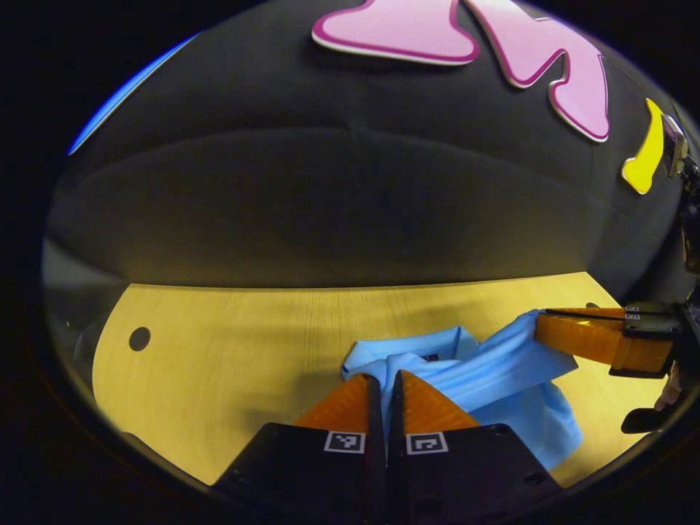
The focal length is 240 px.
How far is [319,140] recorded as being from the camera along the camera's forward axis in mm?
146

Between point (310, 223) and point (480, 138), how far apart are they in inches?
6.69

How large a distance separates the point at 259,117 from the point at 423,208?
0.544 ft

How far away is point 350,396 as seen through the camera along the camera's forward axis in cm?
9.6

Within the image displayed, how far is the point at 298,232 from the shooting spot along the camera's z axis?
0.220 m

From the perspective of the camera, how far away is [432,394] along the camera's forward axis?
9.2 centimetres

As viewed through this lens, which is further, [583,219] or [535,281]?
[535,281]

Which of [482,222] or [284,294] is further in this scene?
[284,294]

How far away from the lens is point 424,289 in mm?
343

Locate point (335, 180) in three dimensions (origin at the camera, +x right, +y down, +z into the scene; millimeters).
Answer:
(-13, -73, 176)

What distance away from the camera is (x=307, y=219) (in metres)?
0.208

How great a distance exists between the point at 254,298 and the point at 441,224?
27.6 cm

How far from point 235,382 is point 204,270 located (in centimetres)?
15.2

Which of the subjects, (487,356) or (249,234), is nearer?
(487,356)

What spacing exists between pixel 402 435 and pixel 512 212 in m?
0.259

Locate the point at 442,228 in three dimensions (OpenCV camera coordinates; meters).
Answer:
(0.094, -0.040, 0.227)

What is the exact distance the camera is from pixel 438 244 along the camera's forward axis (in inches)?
9.76

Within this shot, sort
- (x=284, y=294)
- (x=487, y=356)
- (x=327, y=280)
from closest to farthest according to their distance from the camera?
1. (x=487, y=356)
2. (x=327, y=280)
3. (x=284, y=294)

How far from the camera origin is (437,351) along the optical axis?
258 millimetres

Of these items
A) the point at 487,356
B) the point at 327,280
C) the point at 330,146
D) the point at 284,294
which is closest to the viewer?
the point at 487,356

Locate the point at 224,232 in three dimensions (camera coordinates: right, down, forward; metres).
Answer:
(-0.126, -0.033, 0.207)

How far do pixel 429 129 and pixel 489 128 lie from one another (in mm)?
54

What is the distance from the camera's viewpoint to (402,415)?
76 millimetres
